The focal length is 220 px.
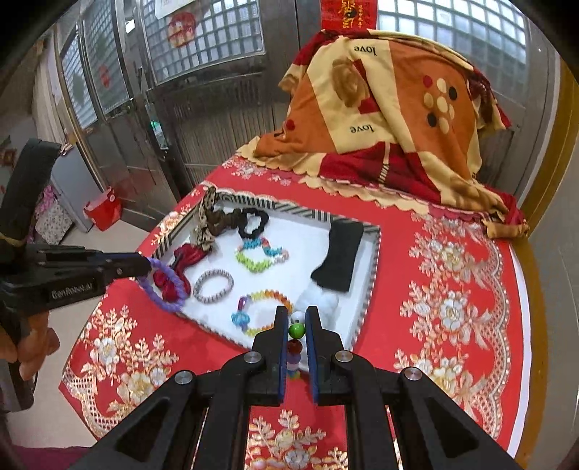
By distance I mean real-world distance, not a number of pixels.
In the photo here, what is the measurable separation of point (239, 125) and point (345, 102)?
51.1 centimetres

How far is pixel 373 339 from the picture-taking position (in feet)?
0.829

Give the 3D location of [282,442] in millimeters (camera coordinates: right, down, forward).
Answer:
(-10, 206, 183)

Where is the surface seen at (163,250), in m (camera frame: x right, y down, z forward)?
(-0.220, -0.010, 0.337)

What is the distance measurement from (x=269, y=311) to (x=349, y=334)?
10.6 cm

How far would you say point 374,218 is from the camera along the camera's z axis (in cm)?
38.3

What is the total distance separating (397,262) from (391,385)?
0.942ft

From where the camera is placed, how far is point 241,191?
0.460m

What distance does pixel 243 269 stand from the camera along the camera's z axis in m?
0.329

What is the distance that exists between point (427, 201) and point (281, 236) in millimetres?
317

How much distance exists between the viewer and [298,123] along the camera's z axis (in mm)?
484

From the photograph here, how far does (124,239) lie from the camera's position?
1623mm

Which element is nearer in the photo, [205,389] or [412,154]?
[205,389]

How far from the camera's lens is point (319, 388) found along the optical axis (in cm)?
6.8

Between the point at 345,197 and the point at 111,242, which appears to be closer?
the point at 345,197

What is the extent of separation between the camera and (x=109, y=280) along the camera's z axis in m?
0.117

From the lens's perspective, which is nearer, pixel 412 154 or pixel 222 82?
pixel 412 154
